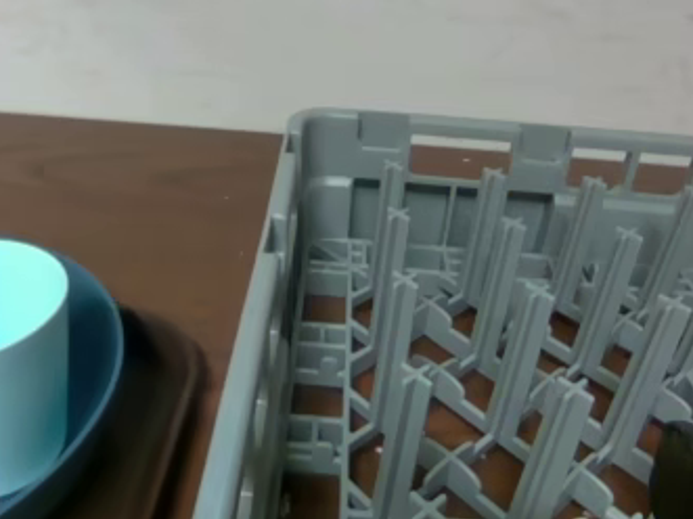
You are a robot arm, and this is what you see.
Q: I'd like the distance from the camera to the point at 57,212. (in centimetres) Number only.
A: 46.6
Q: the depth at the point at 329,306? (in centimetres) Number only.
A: 39.2
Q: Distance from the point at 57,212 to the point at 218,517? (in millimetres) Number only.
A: 359
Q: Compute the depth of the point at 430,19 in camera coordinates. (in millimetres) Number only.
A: 559
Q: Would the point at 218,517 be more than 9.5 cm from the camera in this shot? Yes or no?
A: yes
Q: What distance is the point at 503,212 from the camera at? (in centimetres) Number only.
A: 42.8
